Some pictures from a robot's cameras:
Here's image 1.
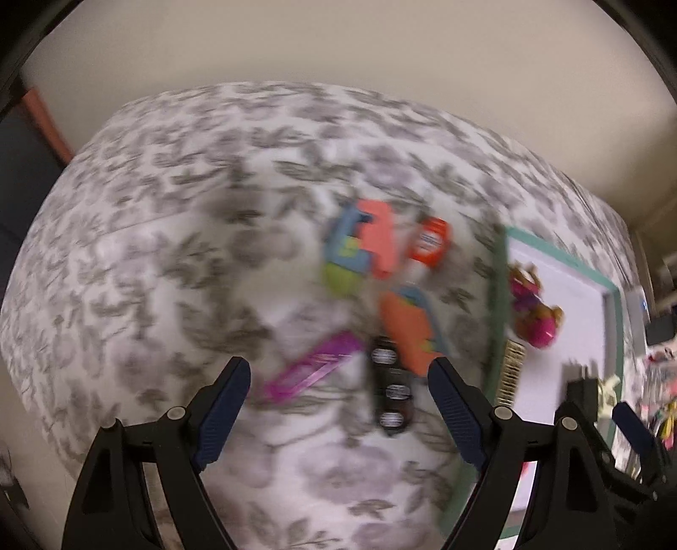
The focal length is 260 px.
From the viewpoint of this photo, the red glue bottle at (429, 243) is two hundred twelve millimetres away.
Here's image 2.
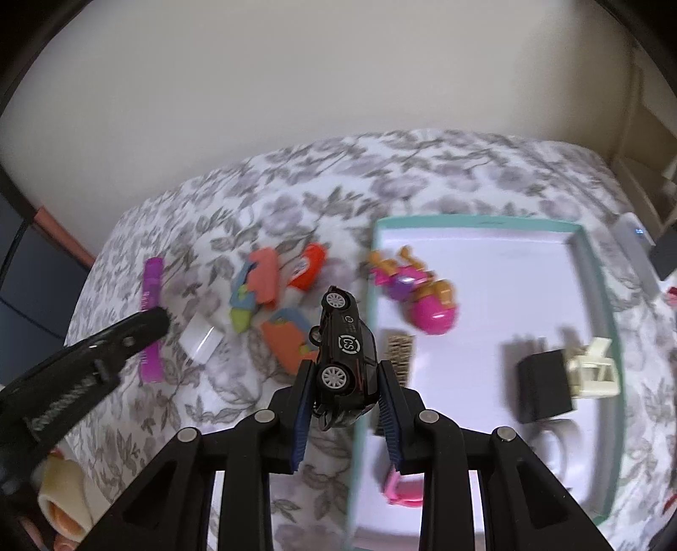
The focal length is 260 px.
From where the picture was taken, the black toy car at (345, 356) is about one hundred seven millimetres away.
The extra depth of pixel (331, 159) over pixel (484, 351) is one hundred seventy-two millimetres.
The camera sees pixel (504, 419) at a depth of one hundred fifty-nine millimetres.
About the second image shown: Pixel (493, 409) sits one hundred sixty-six millimetres from the camera.
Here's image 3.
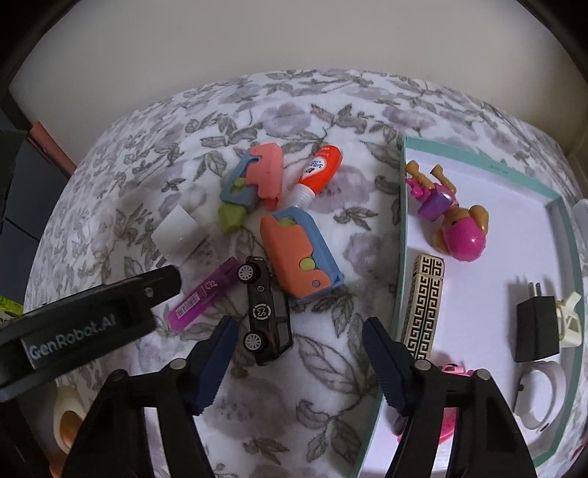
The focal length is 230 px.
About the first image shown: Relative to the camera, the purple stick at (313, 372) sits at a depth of one hundred eighty-three millimetres.
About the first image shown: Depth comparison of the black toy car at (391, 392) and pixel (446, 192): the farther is pixel (446, 192).
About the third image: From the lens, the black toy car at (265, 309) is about one hundred thirty-four millimetres away.
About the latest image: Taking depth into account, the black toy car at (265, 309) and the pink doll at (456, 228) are one hundred thirty-seven millimetres apart.
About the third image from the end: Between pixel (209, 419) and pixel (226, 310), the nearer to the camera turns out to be pixel (209, 419).
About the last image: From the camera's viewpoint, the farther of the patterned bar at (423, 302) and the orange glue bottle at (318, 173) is the orange glue bottle.
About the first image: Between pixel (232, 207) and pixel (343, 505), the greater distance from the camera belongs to pixel (232, 207).
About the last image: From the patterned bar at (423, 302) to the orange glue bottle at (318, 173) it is one hundred twenty-eight millimetres.
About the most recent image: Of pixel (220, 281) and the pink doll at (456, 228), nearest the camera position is the pink doll at (456, 228).
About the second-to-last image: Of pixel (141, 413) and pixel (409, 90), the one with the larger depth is pixel (409, 90).
